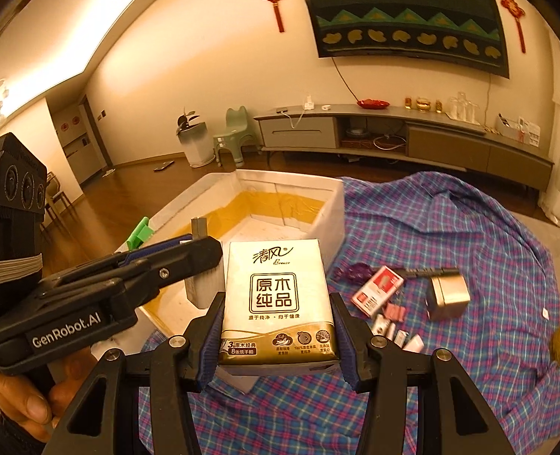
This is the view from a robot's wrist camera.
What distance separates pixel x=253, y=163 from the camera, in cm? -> 206.4 cm
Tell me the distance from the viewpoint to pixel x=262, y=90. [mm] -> 1800 mm
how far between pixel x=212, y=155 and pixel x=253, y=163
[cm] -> 63.9 cm
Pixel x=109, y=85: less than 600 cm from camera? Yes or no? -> yes
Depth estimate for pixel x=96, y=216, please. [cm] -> 216.7 cm
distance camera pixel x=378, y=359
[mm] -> 66 mm
